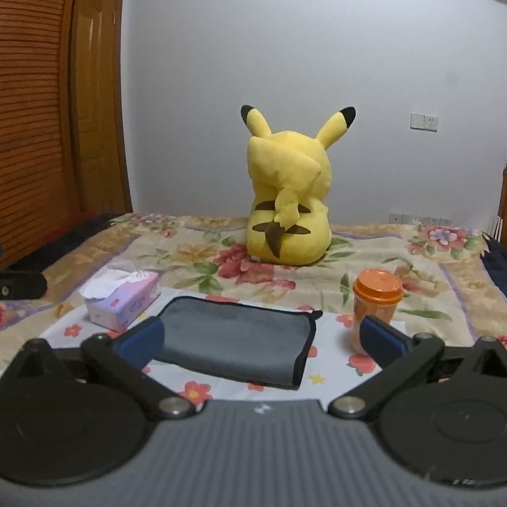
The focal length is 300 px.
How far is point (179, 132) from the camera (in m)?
1.780
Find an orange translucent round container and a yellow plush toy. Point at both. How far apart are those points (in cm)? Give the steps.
Orange translucent round container: at (377, 288), depth: about 41.4 cm
Yellow plush toy: at (290, 169), depth: about 69.8 cm
Gap across the image: about 27.2 cm
Depth gap = 69.8 - 41.4 = 28.4 cm
Total distance = sqrt(gap across the image^2 + depth gap^2) = sqrt(27.2^2 + 28.4^2) = 39.3 cm
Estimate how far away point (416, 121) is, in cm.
142.3
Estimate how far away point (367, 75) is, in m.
1.391
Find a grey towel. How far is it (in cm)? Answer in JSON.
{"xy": [234, 341], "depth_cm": 48.7}
